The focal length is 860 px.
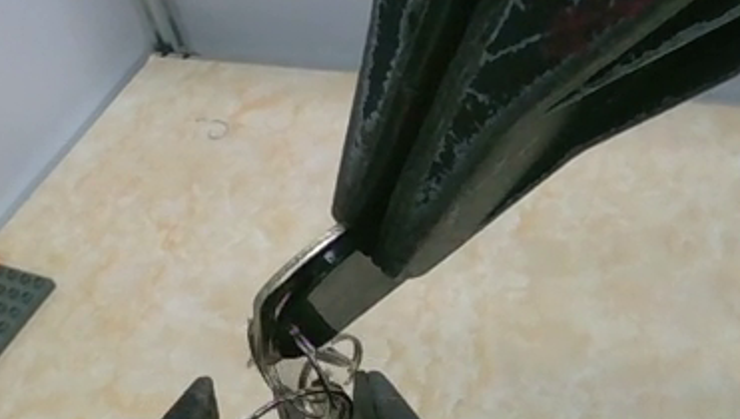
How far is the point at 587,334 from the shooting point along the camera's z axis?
56.4 centimetres

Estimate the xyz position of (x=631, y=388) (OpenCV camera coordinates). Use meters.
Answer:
(0.157, 0.109, 0.530)

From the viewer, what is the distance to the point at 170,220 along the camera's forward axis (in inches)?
28.42

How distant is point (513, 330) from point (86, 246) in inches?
14.53

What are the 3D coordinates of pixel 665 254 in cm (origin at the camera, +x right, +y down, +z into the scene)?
(19.7, 3.2, 59.9)

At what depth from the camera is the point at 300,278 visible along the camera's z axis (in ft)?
0.37

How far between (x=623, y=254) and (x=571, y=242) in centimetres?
3.6

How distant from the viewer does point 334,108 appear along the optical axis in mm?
789

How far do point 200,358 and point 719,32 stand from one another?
21.33 inches

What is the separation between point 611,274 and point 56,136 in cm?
55.0

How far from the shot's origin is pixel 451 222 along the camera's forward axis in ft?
0.35

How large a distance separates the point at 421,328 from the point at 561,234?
4.90 inches

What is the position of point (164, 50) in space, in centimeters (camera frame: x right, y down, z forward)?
(-23.2, -17.7, 96.6)

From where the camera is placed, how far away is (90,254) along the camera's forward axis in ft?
2.33

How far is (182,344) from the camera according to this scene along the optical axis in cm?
61.9

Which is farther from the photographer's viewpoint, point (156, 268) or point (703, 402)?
point (156, 268)

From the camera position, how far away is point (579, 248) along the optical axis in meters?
0.62

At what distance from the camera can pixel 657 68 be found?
109 mm

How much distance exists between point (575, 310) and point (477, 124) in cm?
51.0

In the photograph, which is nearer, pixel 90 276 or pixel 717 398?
pixel 717 398

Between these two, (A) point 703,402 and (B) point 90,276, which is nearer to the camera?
(A) point 703,402
